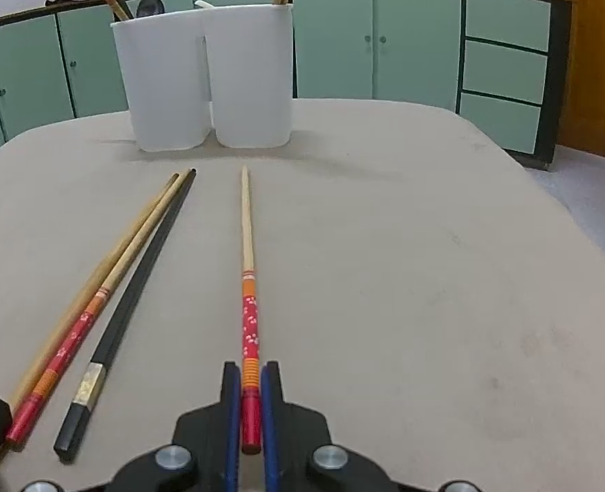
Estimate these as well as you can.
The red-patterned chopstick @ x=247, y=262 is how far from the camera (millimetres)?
198 millimetres
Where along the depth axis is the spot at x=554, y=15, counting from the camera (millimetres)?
1311 millimetres
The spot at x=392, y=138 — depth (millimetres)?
381 millimetres
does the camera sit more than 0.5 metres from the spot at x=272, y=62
No
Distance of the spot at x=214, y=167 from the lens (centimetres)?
32.3 centimetres
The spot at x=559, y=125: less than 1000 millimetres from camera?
No
